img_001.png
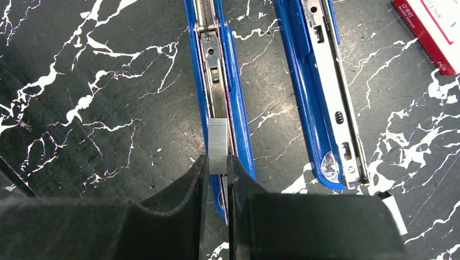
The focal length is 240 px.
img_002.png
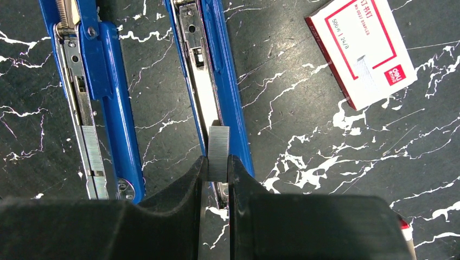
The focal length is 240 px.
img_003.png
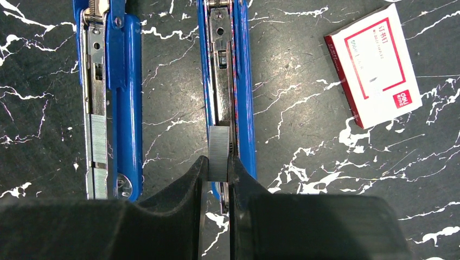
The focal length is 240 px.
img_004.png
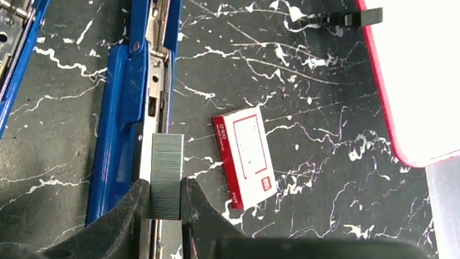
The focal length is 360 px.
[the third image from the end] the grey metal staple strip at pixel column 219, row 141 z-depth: 0.143m
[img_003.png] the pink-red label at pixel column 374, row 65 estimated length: 0.069m
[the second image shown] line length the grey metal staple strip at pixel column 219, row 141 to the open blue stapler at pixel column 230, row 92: 0.036m
